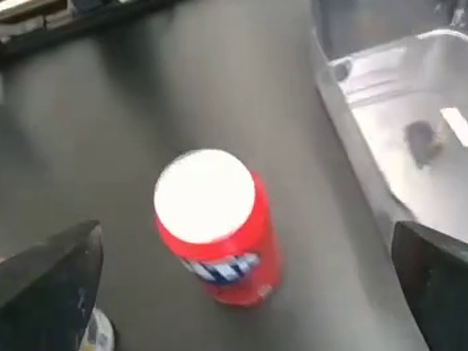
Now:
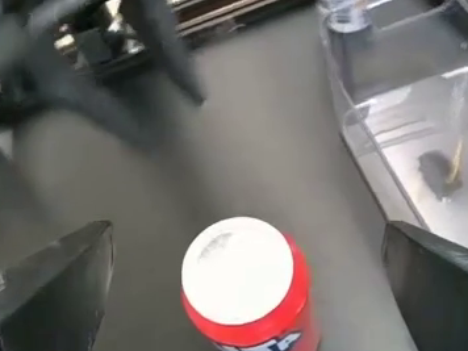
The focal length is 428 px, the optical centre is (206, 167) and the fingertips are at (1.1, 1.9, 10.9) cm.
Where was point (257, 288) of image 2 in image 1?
[222, 210]
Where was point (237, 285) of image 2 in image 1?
[203, 208]
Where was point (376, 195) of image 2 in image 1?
[346, 149]
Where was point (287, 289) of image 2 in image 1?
[248, 214]
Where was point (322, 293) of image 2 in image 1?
[285, 224]
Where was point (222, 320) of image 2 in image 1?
[190, 238]
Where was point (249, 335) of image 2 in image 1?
[212, 254]
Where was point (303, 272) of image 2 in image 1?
[263, 199]
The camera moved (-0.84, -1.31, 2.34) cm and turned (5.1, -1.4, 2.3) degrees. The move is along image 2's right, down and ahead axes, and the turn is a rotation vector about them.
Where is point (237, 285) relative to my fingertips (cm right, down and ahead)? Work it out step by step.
Same point in image 1: (203, 208)
Lens distortion: small
Without the rotation = (203, 208) rotated by (-5.1, 1.4, -2.3) degrees = (216, 247)
Parallax in y = 247 − 285 = -38 px
Pixels from centre = 247 − 167 = 80 px
Depth = (focal length × move down − pixels from centre × move ahead) ÷ parallax = (428 × (-1.31) − 80 × 2.34) ÷ (-38) = (-560.68 − 187.2) ÷ (-38) = -747.88 ÷ (-38) = 19.7 cm
Right of the camera = (x − centre x) × depth ÷ focal length = (237 − 206) × 19.7 ÷ 428 = 1.4 cm
Down from the camera = (y − centre y) × depth ÷ focal length = (285 − 167) × 19.7 ÷ 428 = 5.4 cm
From the fingertips = (right, down, depth) − fingertips = (1.4, 5.4, 19.7) − (1.1, 1.9, 10.9) = (0.3, 3.5, 8.8) cm
If I closed now, would that point be between the fingertips? no
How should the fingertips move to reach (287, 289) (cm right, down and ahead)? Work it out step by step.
Same point in image 1: (248, 214)
Lens distortion: small
Without the rotation = (248, 214) rotated by (-5.1, 1.4, -2.3) degrees = (262, 251)
Parallax in y = 251 − 289 = -38 px
Pixels from centre = 251 − 167 = 84 px
Depth = (focal length × move down − pixels from centre × move ahead) ÷ parallax = (428 × (-1.31) − 84 × 2.34) ÷ (-38) = (-560.68 − 196.56) ÷ (-38) = -757.24 ÷ (-38) = 19.9 cm
Right of the camera = (x − centre x) × depth ÷ focal length = (287 − 206) × 19.9 ÷ 428 = 3.8 cm
Down from the camera = (y − centre y) × depth ÷ focal length = (289 − 167) × 19.9 ÷ 428 = 5.7 cm
From the fingertips = (right, down, depth) − fingertips = (3.8, 5.7, 19.9) − (1.1, 1.9, 10.9) = (2.7, 3.8, 9.0) cm
If I closed now, would that point be between the fingertips? no
